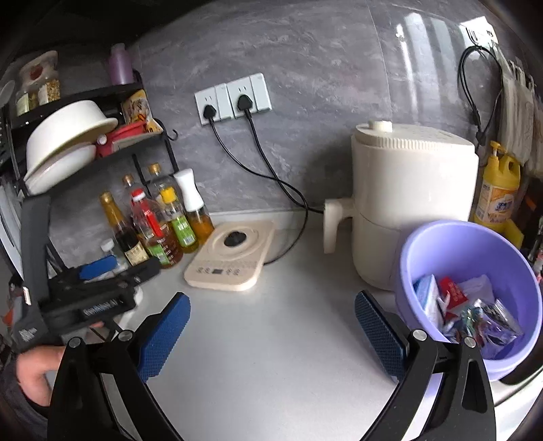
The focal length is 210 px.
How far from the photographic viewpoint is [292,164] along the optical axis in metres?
0.46

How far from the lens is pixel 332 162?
0.44 metres

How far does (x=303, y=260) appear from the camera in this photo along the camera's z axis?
1.435 feet

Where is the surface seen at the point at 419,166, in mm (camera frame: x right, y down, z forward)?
(173, -78, 190)

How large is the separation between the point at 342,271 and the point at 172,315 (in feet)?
1.16

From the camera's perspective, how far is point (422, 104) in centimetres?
29.8

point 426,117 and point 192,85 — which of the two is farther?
point 192,85

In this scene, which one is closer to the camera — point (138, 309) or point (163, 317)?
point (163, 317)

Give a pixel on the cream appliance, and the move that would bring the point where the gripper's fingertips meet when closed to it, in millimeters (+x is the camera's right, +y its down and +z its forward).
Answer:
[411, 204], offset (175, -73, 90)

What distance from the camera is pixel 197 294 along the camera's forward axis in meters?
0.41

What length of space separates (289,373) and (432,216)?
29.0 centimetres

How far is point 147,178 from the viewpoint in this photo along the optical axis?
1.843ft

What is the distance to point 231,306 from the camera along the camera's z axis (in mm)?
368

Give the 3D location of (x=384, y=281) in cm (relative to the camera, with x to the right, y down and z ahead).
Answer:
(18.8, 8.2, 30.4)

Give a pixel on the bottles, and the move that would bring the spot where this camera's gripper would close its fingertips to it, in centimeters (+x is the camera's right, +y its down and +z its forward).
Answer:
(156, 224), offset (-27.5, -5.6, 31.4)

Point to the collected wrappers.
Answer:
[465,309]

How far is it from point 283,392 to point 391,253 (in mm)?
250

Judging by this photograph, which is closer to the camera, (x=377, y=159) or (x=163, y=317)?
(x=163, y=317)

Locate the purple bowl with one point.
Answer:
(472, 292)

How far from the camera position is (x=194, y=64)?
1.153ft

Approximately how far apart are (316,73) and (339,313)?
46.1 centimetres
